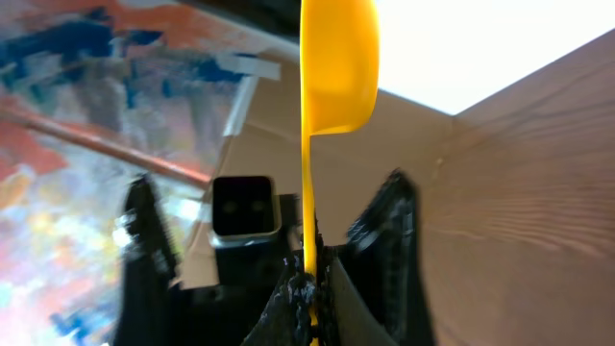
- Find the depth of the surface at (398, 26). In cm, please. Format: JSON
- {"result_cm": 64.5}
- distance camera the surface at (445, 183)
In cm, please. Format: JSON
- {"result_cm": 82.7}
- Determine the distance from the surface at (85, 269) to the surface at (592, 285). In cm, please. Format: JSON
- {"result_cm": 103.4}
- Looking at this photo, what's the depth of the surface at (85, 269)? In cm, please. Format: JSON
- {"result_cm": 81.5}
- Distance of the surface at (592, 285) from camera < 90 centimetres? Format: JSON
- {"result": true}
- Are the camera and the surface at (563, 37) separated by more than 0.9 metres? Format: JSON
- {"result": false}
